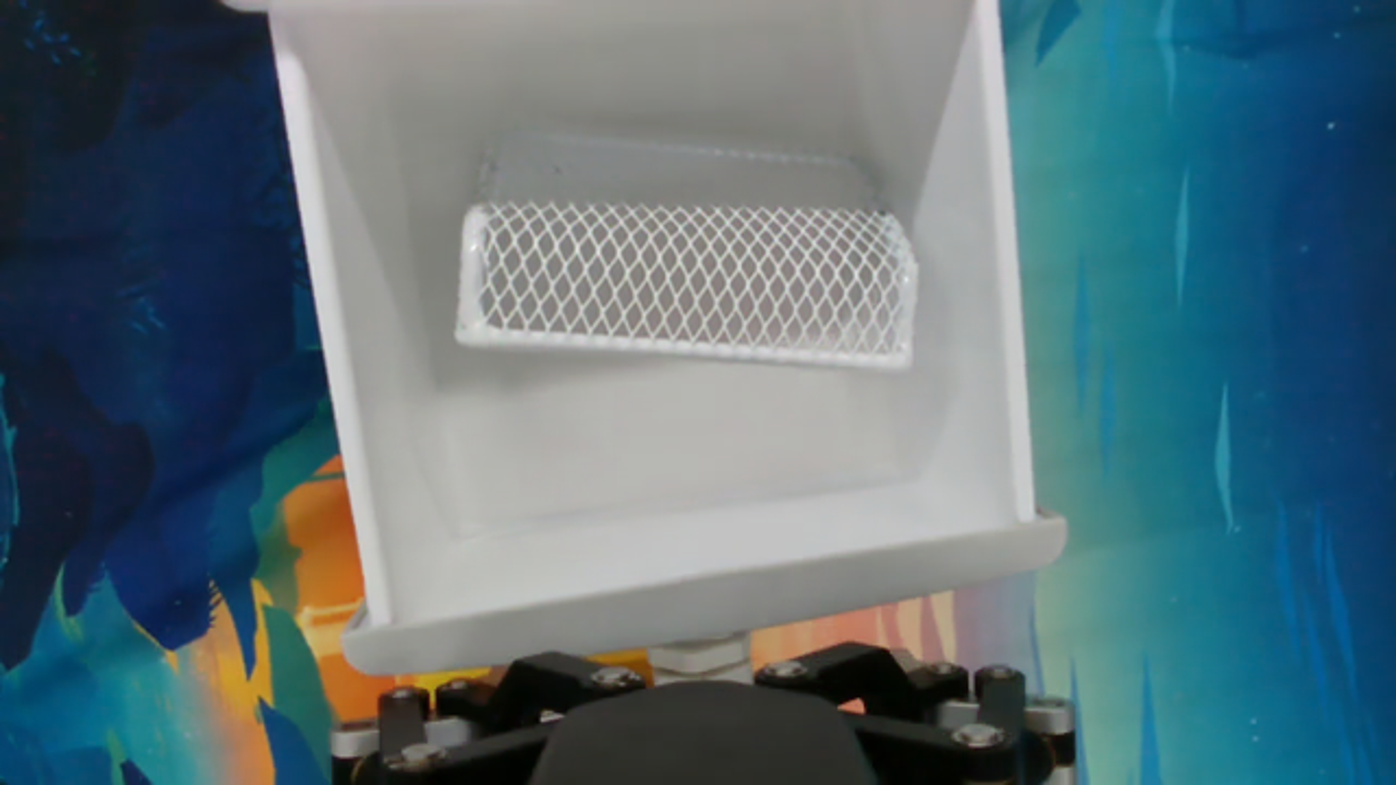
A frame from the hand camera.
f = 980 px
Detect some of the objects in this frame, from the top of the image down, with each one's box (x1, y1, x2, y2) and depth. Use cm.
1. white plastic bin: [242, 0, 1064, 674]; 30.7 cm
2. white wire mesh basket: [456, 137, 916, 369]; 24.0 cm

